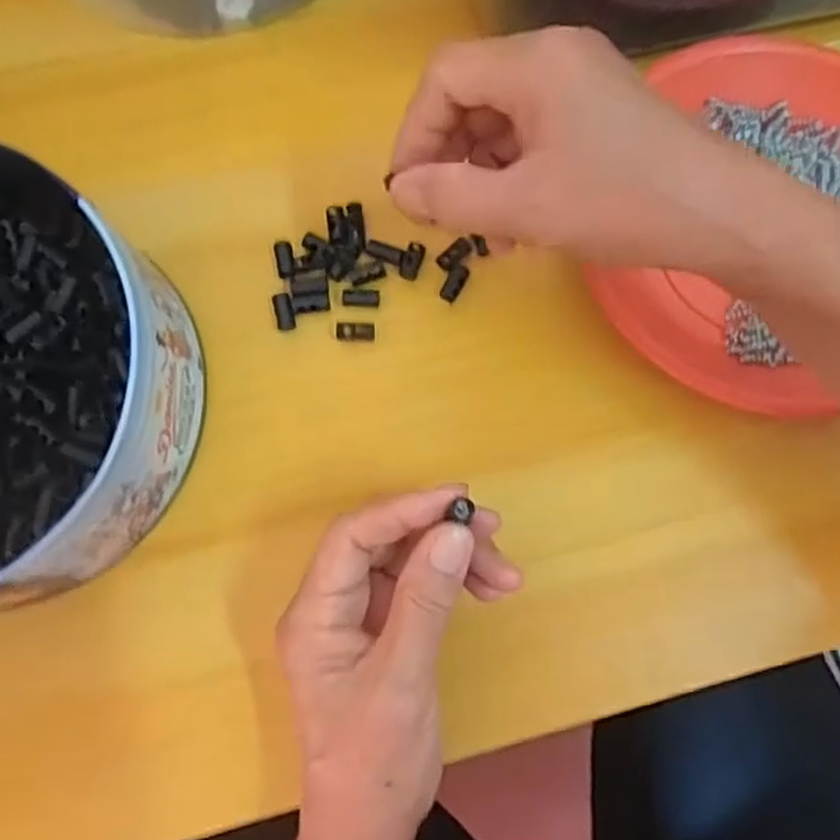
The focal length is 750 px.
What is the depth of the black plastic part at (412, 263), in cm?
37.4
